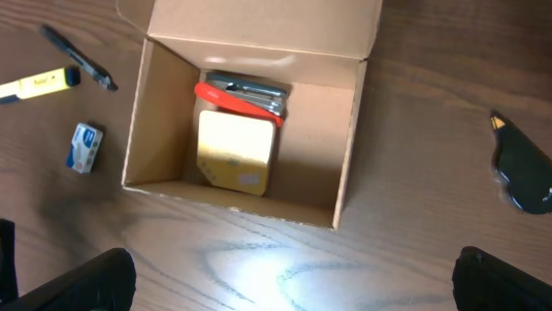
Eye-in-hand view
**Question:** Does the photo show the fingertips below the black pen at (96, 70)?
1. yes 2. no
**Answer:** 1

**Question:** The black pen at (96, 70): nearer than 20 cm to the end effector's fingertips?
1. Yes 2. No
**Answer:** 2

